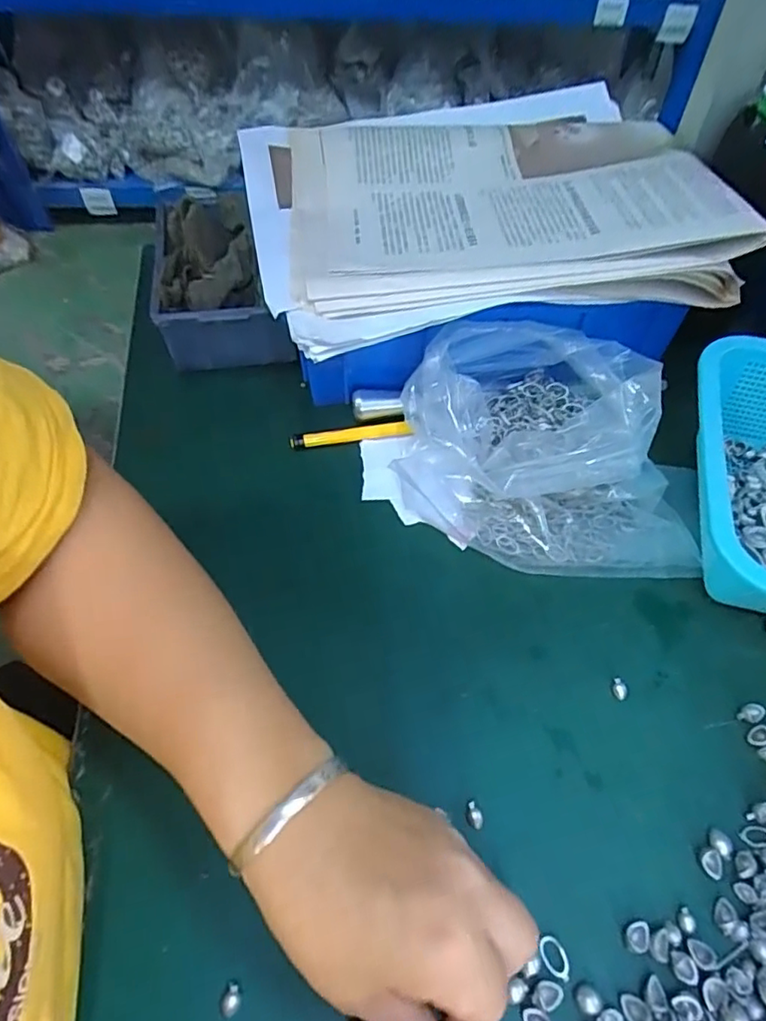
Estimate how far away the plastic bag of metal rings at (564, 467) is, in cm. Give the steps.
Edge pixels: (394, 477), (664, 477)
Physical span ≈ 17.0 cm
Span in the image = 664 - 394 = 270 px
Focal length ≈ 570 px
Distance from the camera = focal length * physical span / span in the image = 570 * 17.0 / 270 = 35.9 cm
